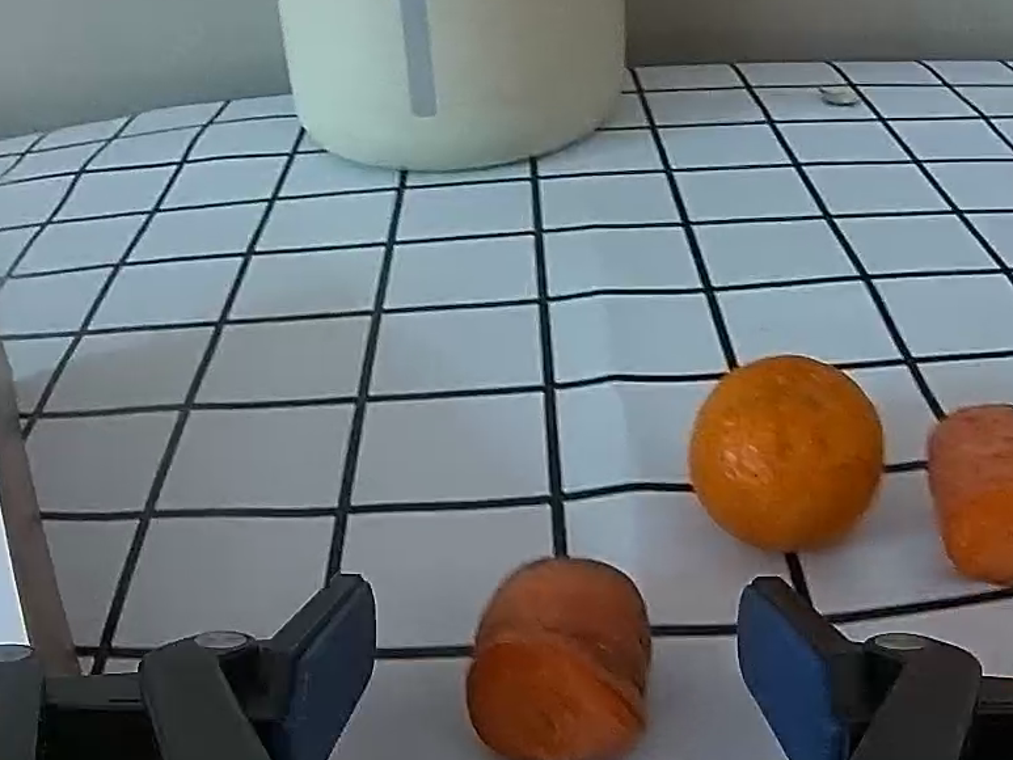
Operator: Which side edge of the frame is the orange at (783, 459) farthest from: left or right?
Robot: Left
Operator: If you cut the photo in half but wanted to keep the orange at (783, 459), which half would you keep, left or right?
Robot: Right
